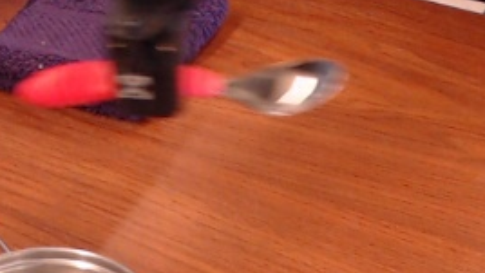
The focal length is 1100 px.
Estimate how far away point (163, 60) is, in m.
0.423
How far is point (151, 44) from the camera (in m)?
0.413
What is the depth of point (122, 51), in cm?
42.0
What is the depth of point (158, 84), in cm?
44.2
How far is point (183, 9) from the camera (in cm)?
45.3
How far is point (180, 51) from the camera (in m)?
0.421
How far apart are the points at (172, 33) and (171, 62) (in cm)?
1.3
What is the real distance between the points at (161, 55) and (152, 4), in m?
0.026
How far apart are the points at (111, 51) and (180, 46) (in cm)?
2.6
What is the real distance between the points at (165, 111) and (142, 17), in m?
0.063
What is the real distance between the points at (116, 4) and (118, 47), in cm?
2.3
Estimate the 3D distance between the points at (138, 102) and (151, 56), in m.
0.043
